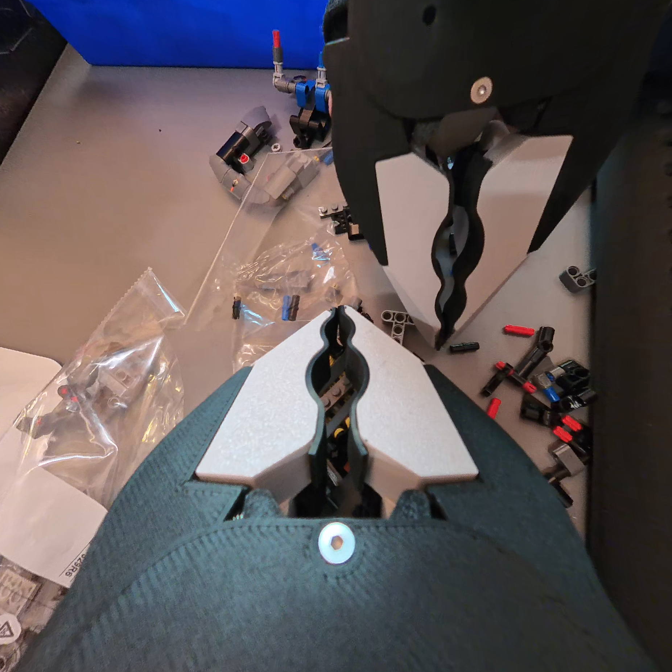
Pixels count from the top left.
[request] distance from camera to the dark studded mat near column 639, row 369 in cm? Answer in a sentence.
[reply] The camera's distance to the dark studded mat near column 639, row 369 comes out to 14.3 cm.
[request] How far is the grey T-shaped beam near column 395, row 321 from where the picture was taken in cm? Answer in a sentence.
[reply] The grey T-shaped beam near column 395, row 321 lies at roughly 18.1 cm from the camera.
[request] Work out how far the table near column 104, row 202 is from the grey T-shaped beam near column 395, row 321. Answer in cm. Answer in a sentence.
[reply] The distance from the table near column 104, row 202 to the grey T-shaped beam near column 395, row 321 is 26.8 cm.
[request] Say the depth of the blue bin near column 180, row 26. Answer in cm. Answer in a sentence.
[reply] From the lens, the blue bin near column 180, row 26 is about 24.9 cm away.
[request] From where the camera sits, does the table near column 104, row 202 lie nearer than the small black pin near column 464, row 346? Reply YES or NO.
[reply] NO
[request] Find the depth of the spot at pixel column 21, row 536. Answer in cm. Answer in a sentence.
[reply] The distance from the camera to the spot at pixel column 21, row 536 is 14.7 cm.
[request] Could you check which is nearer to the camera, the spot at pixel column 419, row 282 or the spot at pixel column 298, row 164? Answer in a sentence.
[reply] Weighing the spot at pixel column 419, row 282 against the spot at pixel column 298, row 164 for camera distance, the nearer is the spot at pixel column 419, row 282.
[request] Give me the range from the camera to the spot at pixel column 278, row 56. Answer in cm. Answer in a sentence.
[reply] The spot at pixel column 278, row 56 has a depth from the camera of 22.2 cm.
